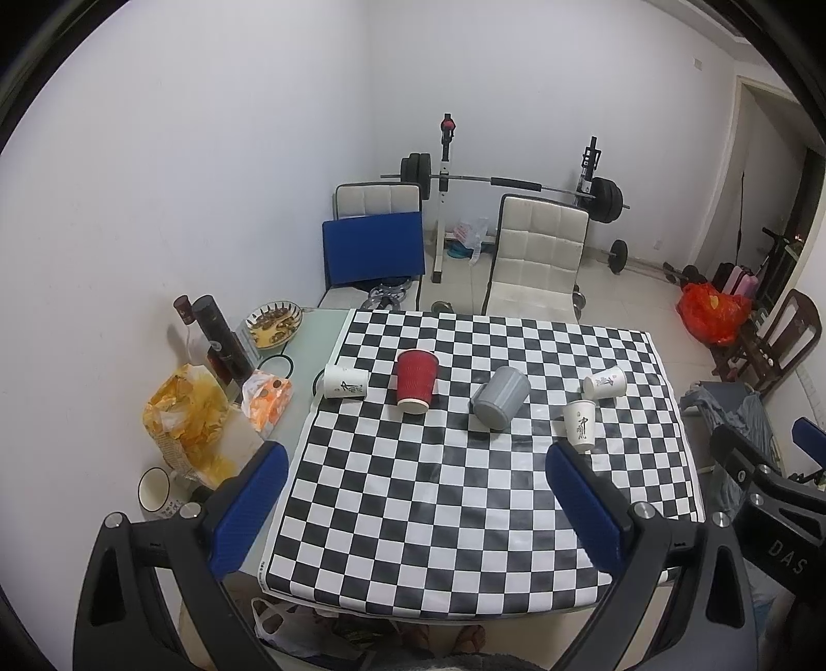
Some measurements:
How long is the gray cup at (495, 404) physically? 4.9 in.
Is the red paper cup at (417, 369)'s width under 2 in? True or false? False.
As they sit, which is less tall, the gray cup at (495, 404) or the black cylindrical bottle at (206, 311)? The gray cup.
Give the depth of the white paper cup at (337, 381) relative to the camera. 24.8 in.
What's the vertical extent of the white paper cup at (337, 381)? 2.7 in.
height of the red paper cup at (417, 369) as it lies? 3.2 in.
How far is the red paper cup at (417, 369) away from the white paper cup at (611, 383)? 17.0 in.
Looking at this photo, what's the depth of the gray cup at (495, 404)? 22.2 in.
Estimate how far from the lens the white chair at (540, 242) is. 50.4 in.
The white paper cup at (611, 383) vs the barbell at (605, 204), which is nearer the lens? The white paper cup.
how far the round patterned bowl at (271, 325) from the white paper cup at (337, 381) 12.8 in.
